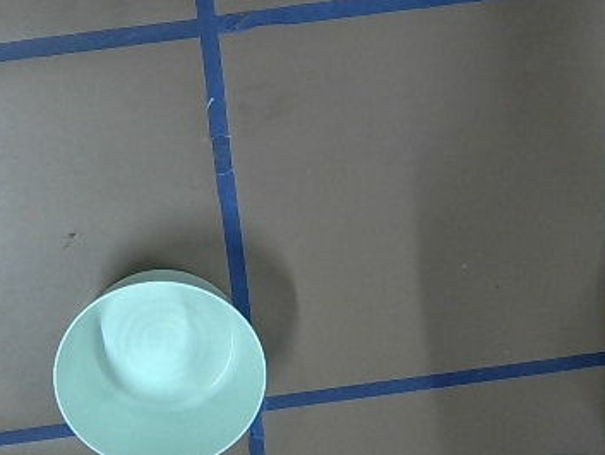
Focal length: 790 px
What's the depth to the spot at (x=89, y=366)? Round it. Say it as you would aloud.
Forty-seven centimetres

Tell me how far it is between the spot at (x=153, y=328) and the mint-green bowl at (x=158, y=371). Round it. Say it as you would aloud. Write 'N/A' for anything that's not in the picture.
Three centimetres

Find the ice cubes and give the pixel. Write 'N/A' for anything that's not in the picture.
N/A

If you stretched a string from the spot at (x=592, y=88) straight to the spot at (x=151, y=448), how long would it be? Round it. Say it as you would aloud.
Thirty-three centimetres

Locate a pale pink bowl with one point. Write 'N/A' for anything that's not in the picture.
N/A

